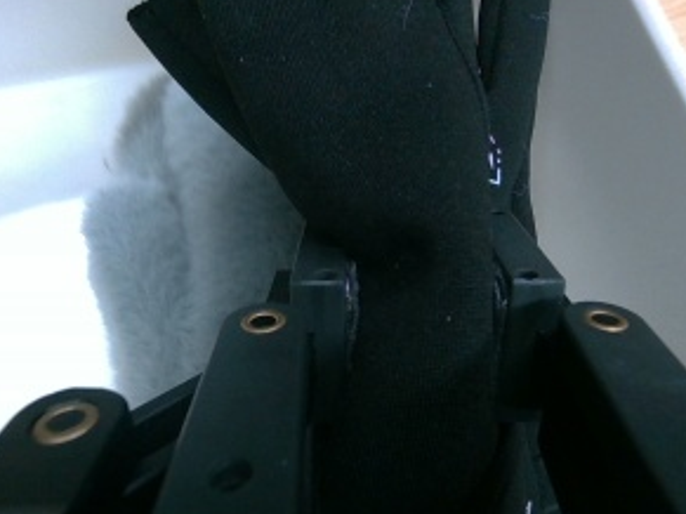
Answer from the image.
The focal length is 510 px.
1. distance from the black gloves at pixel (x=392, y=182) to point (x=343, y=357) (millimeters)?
My estimate is 31 millimeters.
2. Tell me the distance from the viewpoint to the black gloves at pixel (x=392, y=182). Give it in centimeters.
8.5 centimeters.
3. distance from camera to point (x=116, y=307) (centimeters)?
21.4 centimeters.
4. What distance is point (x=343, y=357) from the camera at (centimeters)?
I'd say 8.7 centimeters.
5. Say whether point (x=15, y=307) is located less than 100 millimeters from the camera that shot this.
no
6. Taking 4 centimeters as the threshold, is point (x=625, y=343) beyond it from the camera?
yes
